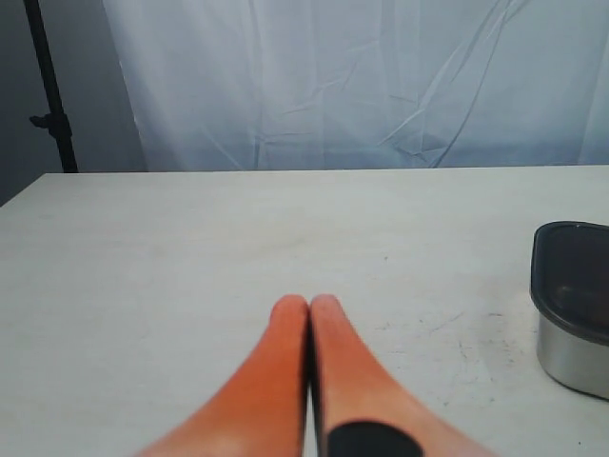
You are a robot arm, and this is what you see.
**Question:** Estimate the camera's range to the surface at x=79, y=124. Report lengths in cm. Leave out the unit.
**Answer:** 76.1

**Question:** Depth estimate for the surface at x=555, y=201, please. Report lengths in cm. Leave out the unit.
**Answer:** 58.9

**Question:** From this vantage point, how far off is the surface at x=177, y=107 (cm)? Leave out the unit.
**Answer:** 73.6

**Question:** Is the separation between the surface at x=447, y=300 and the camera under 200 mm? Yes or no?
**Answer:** no

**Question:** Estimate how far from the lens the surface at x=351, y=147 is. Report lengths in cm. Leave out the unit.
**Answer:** 75.1

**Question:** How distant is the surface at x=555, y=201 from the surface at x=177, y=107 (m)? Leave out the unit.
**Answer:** 0.552

